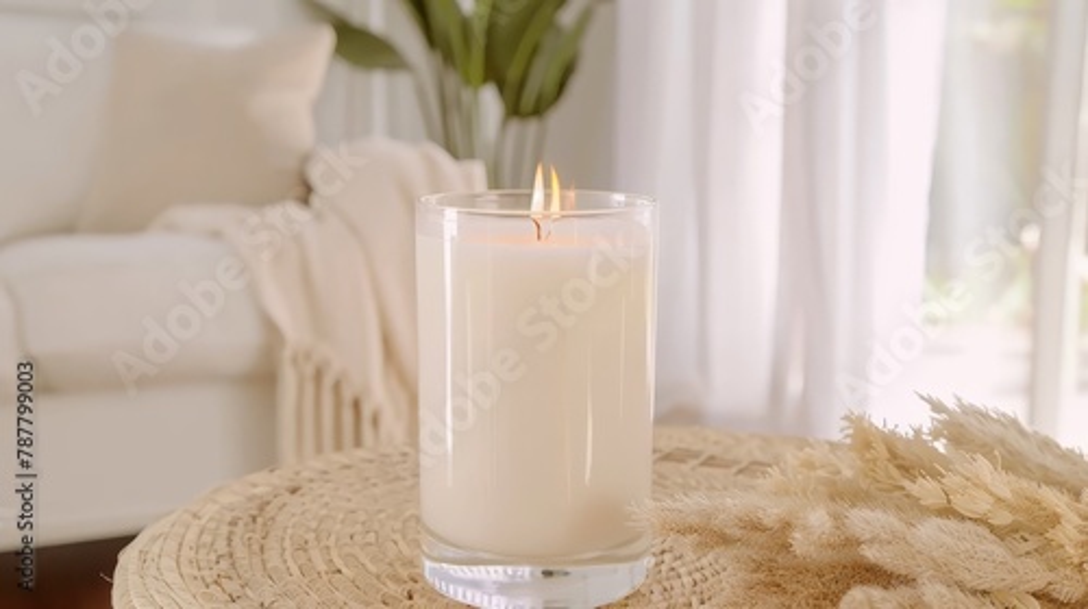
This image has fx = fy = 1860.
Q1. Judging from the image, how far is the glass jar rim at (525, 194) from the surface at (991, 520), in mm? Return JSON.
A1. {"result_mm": 204}

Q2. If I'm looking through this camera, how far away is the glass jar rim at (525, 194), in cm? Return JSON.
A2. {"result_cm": 67.8}

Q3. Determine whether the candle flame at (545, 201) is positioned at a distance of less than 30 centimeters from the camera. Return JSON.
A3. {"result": false}

